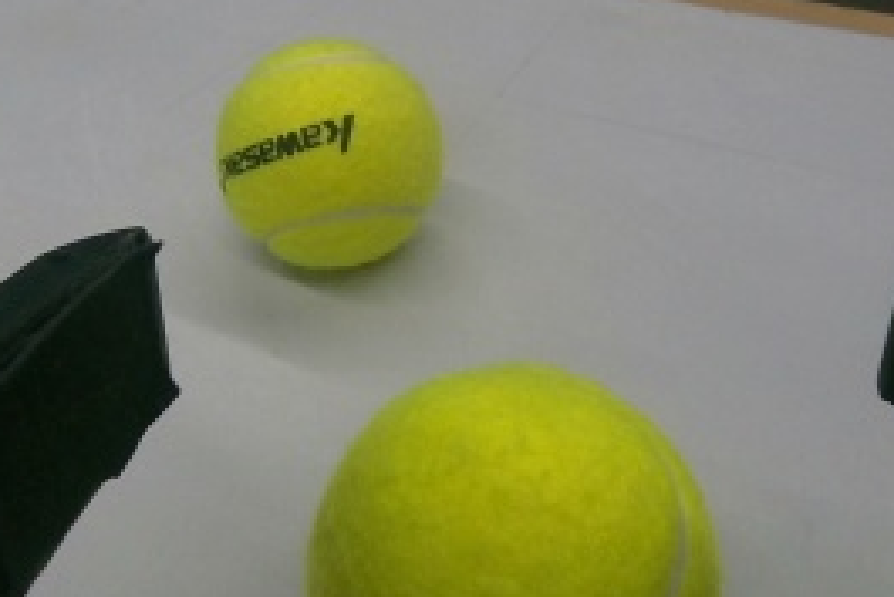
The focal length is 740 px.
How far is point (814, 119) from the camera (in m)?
0.310
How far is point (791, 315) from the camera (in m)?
0.217
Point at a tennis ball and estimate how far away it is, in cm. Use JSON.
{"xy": [514, 521], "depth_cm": 9.2}
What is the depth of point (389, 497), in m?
0.099
